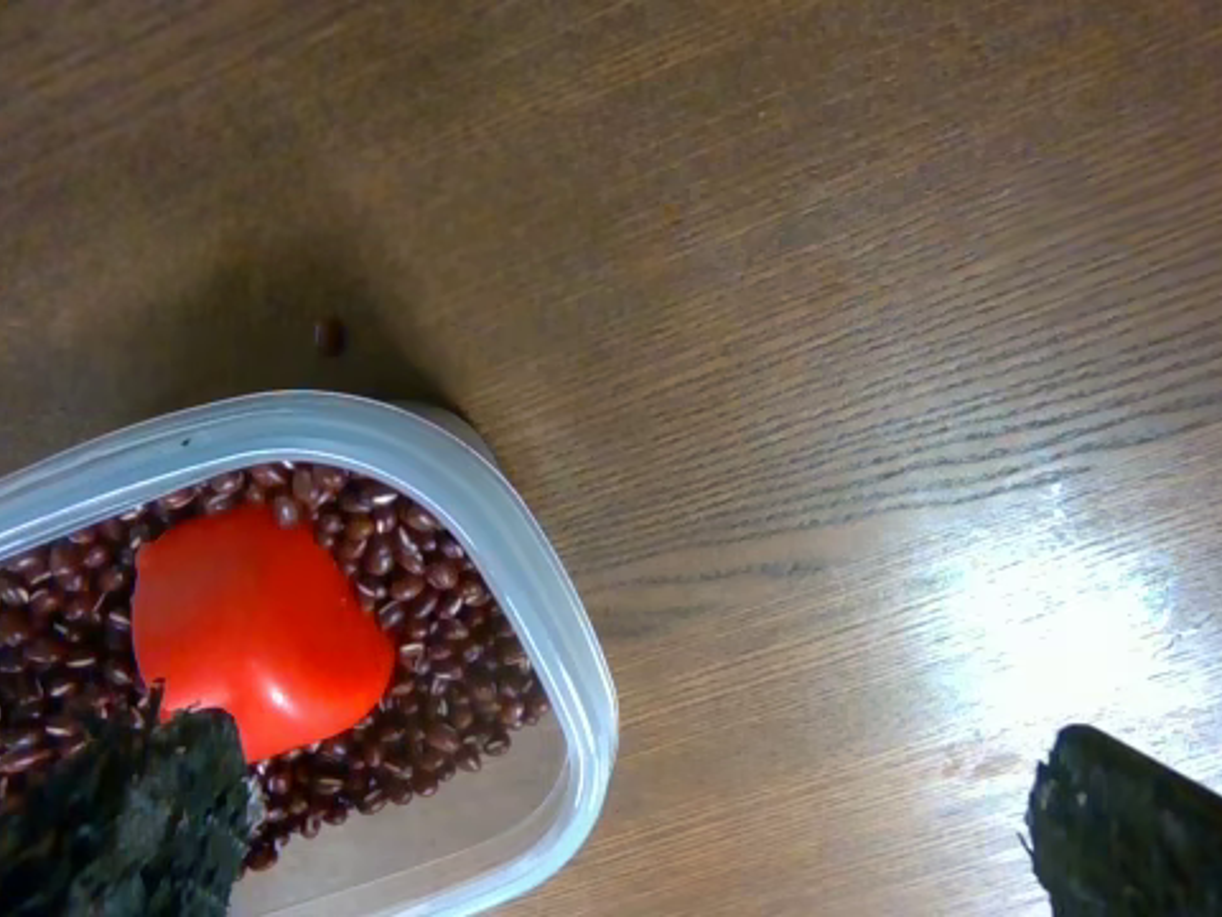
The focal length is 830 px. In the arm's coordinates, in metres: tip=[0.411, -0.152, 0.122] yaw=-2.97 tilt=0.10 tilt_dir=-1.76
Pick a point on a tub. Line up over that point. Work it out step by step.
Tub: at (546, 599)
Going straight down, the gripper lands at: (636, 429)
Error right in the image ≈ -0.017 m
Error up in the image ≈ -0.010 m
Image right, in the arm's axes = (cos(yaw), sin(yaw)) = (cos(-2.97), sin(-2.97)) = (-0.985, -0.171)
Image up, in the arm's axes = (-sin(yaw), cos(yaw)) = (0.171, -0.985)
Move = error right × image right + error up × image up = -0.017 × (-0.985, -0.171) + (-0.010) × (0.171, -0.985) = (0.015, 0.013) m
Target = tip + move = (0.411, -0.152) + (0.015, 0.013) = (0.426, -0.139) m
Length of the move = √(0.015² + 0.013²) = 0.01985 m
Lined up to begin with (within 0.02 m)? 0.01985 < 0.02, so yes
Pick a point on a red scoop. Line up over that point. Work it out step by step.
Red scoop: at (255, 625)
Going straight down, the gripper lands at: (636, 429)
Error right in the image ≈ -0.078 m
Error up in the image ≈ -0.024 m
Image right, in the arm's axes = (cos(yaw), sin(yaw)) = (cos(-2.97), sin(-2.97)) = (-0.985, -0.171)
Image up, in the arm's axes = (-sin(yaw), cos(yaw)) = (0.171, -0.985)
Move = error right × image right + error up × image up = -0.078 × (-0.985, -0.171) + (-0.024) × (0.171, -0.985) = (0.073, 0.037) m
Target = tip + move = (0.411, -0.152) + (0.073, 0.037) = (0.484, -0.115) m
Length of the move = √(0.073² + 0.037²) = 0.082 m
Lined up to begin with (within 0.02 m)? 0.082 ≥ 0.02, so no
